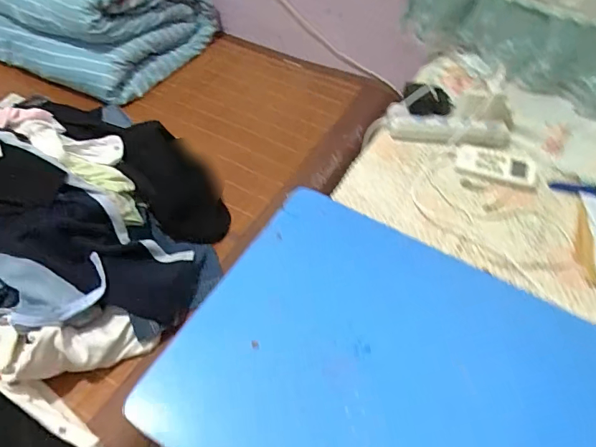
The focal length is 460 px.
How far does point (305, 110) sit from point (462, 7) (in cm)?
59.2

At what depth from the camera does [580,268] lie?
670 millimetres

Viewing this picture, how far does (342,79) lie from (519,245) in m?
0.977

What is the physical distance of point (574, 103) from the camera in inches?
33.58

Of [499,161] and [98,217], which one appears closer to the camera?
[499,161]

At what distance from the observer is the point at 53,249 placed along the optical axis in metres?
0.838

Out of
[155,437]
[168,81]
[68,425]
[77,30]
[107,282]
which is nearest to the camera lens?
[155,437]

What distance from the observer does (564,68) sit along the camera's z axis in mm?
828

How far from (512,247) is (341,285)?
0.972ft

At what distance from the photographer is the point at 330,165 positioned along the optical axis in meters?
1.262

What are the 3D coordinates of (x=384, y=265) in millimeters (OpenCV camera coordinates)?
(116, 56, 608)

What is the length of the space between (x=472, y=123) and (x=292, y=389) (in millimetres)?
549

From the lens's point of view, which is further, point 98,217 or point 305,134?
point 305,134

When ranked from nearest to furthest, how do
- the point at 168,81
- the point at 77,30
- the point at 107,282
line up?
the point at 107,282 → the point at 77,30 → the point at 168,81

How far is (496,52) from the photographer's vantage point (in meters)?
0.864

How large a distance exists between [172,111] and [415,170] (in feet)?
3.003

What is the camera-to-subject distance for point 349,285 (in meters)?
0.589

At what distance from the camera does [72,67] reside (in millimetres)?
1344

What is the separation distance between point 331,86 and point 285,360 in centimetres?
114.7

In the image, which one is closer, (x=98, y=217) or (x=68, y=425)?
(x=68, y=425)

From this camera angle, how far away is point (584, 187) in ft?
2.538

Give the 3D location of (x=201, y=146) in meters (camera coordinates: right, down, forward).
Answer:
(-0.296, -0.238, 1.399)

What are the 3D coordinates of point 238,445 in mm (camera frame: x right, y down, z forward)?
(-62, 230, 471)
